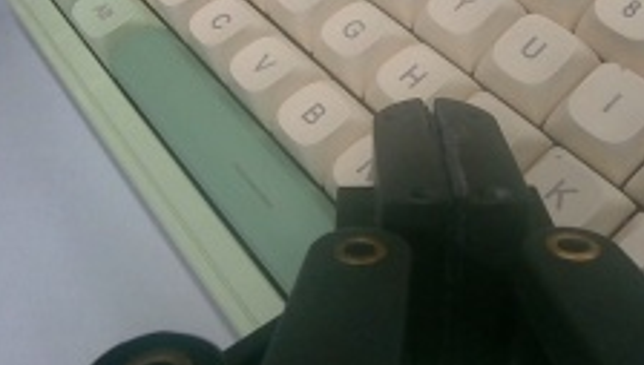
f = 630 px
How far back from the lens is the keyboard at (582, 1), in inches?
4.5 in
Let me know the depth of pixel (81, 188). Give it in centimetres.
17.6 cm
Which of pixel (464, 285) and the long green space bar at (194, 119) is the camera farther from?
The long green space bar at (194, 119)
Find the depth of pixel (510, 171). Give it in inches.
3.2 in
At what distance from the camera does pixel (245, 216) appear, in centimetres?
12.4 cm
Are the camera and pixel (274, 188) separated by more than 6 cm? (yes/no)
Yes
